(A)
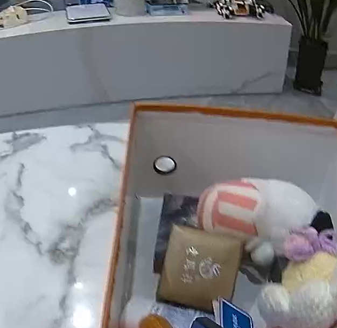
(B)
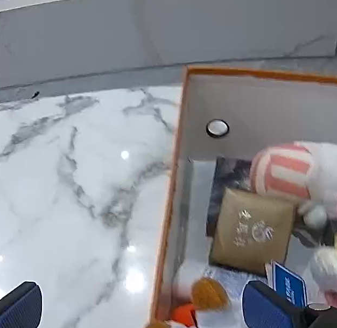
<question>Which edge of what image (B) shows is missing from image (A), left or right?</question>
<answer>left</answer>
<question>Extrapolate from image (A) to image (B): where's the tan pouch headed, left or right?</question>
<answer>right</answer>
